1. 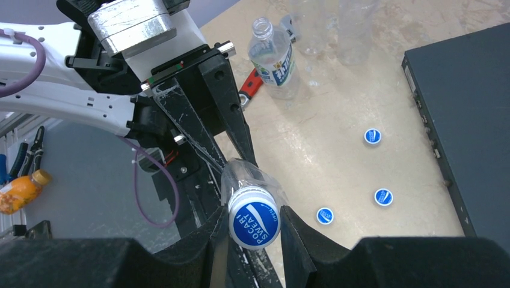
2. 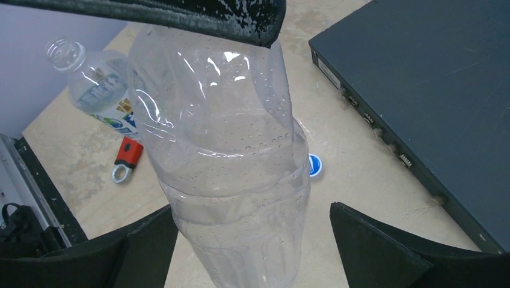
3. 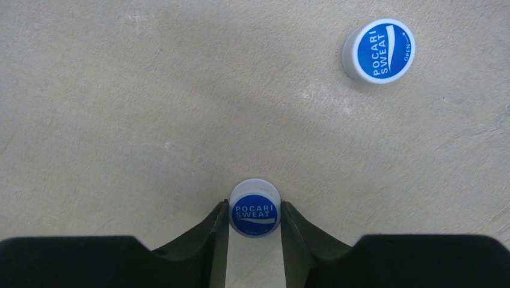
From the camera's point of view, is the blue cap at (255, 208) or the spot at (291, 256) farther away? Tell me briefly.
The blue cap at (255, 208), by depth.
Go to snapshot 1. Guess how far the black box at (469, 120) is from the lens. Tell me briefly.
Roughly 40.6 centimeters.
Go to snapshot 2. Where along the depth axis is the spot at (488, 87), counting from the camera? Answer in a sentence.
I'd say 26.1 centimeters.
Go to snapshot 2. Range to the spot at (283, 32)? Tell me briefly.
Depth: 41.6 centimeters.
